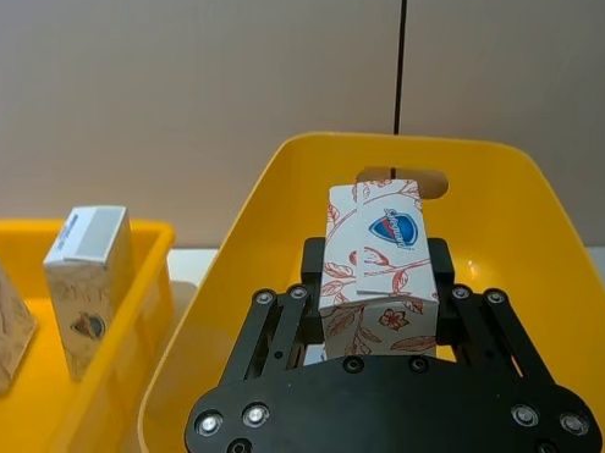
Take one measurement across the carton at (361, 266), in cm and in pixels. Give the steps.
Real span ≈ 3.4 cm
Opposite edges: (323, 268), (430, 265)
Apparent span = √((430 - 323)² + (268 - 265)²) = 107 px
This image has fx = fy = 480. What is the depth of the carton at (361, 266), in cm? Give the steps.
Distance = focal length · real span / apparent span = 480 · 3.4 / 107 = 15.3 cm
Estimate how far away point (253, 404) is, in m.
0.113
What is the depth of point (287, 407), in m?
0.110
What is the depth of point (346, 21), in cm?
36.9
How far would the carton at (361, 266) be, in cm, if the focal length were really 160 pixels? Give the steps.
Distance = focal length · real span / apparent span = 160 · 3.4 / 107 = 5.1 cm
